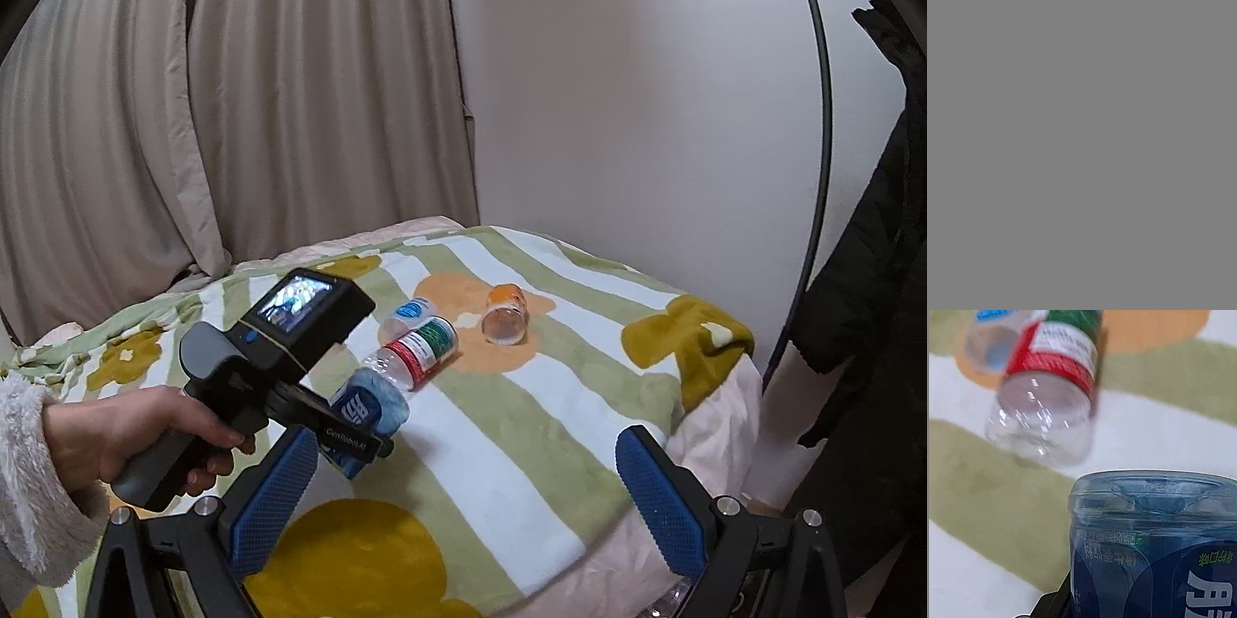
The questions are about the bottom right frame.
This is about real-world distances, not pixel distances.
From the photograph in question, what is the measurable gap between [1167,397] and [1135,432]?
1.45 inches

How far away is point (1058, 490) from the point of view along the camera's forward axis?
18.6 centimetres

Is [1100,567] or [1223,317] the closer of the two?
[1100,567]

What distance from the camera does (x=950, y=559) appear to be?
18.5 centimetres

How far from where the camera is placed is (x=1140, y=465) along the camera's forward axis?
0.566ft

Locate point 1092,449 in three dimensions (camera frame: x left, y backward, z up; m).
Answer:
(-0.006, -0.185, 0.009)

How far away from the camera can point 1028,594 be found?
165mm

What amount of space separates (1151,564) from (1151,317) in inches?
8.93

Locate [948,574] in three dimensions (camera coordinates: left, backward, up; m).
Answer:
(0.105, -0.180, -0.074)

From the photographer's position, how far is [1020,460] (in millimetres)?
202

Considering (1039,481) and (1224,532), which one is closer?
(1224,532)

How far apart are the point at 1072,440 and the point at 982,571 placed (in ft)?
0.359

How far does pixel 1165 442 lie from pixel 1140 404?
3.4 centimetres

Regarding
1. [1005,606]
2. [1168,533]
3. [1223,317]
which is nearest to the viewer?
[1168,533]

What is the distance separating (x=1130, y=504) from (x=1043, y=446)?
0.121m

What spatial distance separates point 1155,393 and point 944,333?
0.285 m

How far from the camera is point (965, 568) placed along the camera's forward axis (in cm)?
18.0

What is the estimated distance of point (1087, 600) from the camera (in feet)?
0.275

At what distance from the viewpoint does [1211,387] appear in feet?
0.607

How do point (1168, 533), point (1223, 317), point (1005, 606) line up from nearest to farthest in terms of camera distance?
point (1168, 533), point (1005, 606), point (1223, 317)

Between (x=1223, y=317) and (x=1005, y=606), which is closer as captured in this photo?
(x=1005, y=606)

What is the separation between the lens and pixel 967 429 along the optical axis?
0.228 meters

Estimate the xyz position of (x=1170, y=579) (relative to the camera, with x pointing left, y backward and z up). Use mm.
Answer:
(-24, -72, -33)
